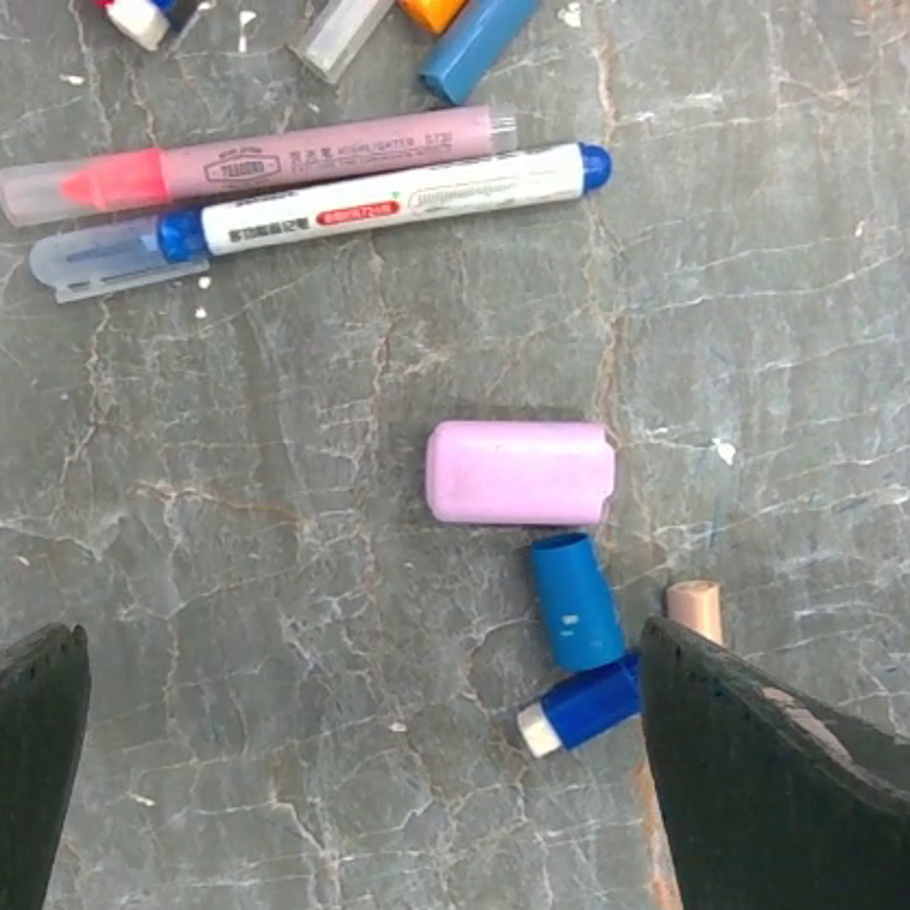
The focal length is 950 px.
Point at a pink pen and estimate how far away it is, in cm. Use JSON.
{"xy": [136, 180], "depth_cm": 21.5}
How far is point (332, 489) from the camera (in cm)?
23.5
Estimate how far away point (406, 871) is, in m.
0.252
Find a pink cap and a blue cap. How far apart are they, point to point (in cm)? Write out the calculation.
Pink cap: at (516, 470), depth ≈ 21.3 cm
Blue cap: at (579, 616), depth ≈ 22.3 cm
Offset across the image ≈ 3.8 cm
Depth offset = 22.3 - 21.3 = 1.0 cm
Distance = √(offset across the image² + depth offset²) = √(3.8² + 1.0²) = 3.9 cm
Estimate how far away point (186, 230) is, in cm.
21.5
